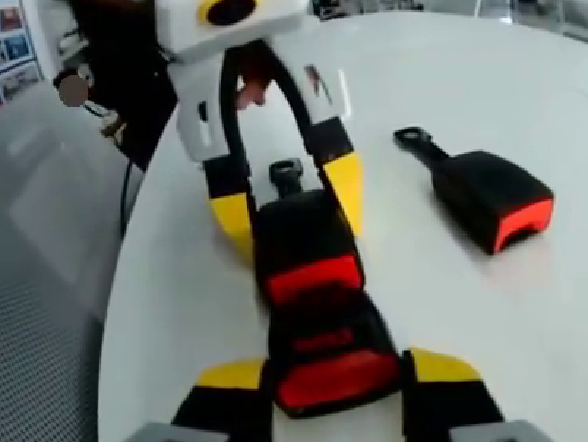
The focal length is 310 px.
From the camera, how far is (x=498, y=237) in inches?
5.27

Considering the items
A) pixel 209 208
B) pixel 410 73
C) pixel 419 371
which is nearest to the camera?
pixel 419 371

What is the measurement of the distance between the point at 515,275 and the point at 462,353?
55 millimetres

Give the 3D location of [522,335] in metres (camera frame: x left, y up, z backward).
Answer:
(-0.105, -0.055, -0.107)

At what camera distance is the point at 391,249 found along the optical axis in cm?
17.1

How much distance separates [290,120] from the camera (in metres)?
0.354

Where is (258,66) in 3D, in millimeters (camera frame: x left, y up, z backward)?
(25, 96, -177)

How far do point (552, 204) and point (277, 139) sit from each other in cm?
26.2

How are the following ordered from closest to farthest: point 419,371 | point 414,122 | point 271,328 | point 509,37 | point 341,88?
1. point 419,371
2. point 271,328
3. point 341,88
4. point 414,122
5. point 509,37

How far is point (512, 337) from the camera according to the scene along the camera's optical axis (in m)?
0.109

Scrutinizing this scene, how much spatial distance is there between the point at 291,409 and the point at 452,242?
0.125 meters

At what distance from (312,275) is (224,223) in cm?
6.5

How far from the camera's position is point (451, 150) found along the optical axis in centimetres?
23.1

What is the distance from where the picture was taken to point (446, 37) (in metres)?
0.605

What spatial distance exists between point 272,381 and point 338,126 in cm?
13.4

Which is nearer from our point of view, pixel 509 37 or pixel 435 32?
pixel 509 37

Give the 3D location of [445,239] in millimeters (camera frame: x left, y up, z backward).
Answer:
(-88, -11, -165)

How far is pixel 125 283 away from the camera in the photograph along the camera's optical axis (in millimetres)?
213

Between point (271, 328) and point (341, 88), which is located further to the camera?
point (341, 88)

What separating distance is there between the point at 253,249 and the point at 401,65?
17.44 inches

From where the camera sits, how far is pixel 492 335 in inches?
4.48

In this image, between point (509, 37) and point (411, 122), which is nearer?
point (411, 122)

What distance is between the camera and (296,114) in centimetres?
17.4
